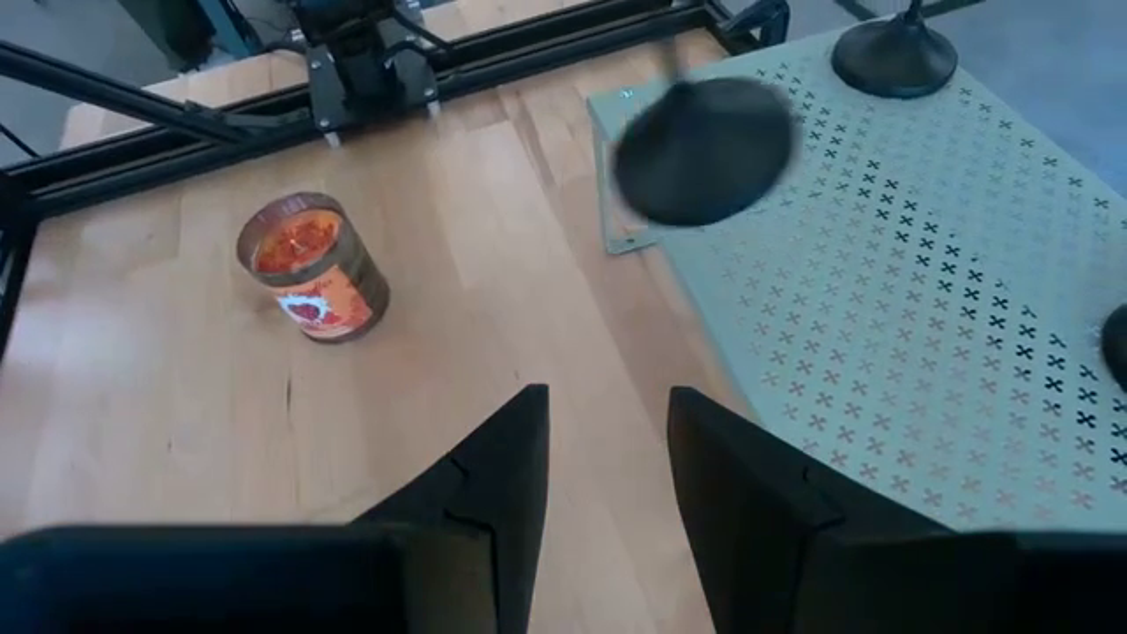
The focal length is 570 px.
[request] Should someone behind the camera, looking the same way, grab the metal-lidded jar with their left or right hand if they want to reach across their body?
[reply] Right.
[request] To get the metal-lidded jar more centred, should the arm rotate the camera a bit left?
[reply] Yes.
